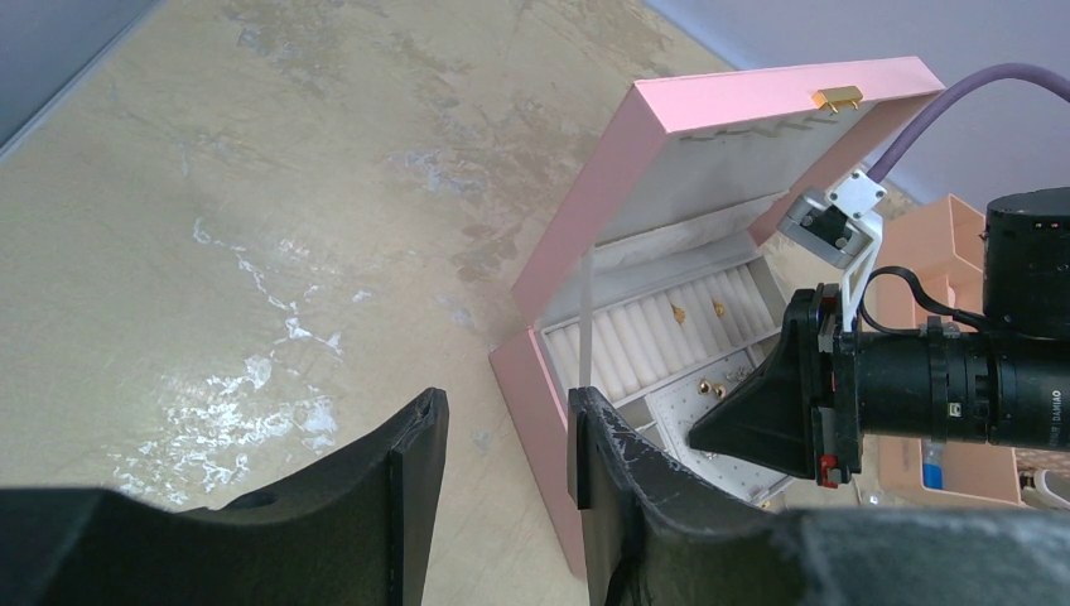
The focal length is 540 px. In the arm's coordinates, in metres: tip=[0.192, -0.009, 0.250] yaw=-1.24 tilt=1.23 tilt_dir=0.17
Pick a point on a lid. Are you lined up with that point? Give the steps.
Lid: pixel (707, 171)
Spot straight below the gripper: (377, 464)
Gap right in the image ≈ 0.133 m
Gap up in the image ≈ 0.148 m
Image right, in the arm's axes = (cos(yaw), sin(yaw)) = (cos(-1.24), sin(-1.24)) = (0.325, -0.946)
Image up, in the arm's axes = (-sin(yaw), cos(yaw)) = (0.946, 0.325)
Move = gap right * image right + gap up * image up = 0.133 * (0.325, -0.946) + 0.148 * (0.946, 0.325) = (0.183, -0.078) m
Goal = tip + move = (0.192, -0.009) + (0.183, -0.078) = (0.375, -0.087) m
Length of the move = sqrt(0.183^2 + (-0.078)^2) = 0.199 m
Lined up (within 0.02 m)? 0.199 >= 0.02, so no
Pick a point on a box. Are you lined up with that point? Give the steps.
Box: pixel (647, 274)
Spot straight below the gripper: (377, 464)
Gap right in the image ≈ 0.164 m
Gap up in the image ≈ 0.134 m
Image right, in the arm's axes = (cos(yaw), sin(yaw)) = (cos(-1.24), sin(-1.24)) = (0.325, -0.946)
Image up, in the arm's axes = (-sin(yaw), cos(yaw)) = (0.946, 0.325)
Move = gap right * image right + gap up * image up = 0.164 * (0.325, -0.946) + 0.134 * (0.946, 0.325) = (0.180, -0.112) m
Goal = tip + move = (0.192, -0.009) + (0.180, -0.112) = (0.372, -0.121) m
Length of the move = sqrt(0.180^2 + (-0.112)^2) = 0.212 m
Lined up (within 0.02 m)? 0.212 >= 0.02, so no
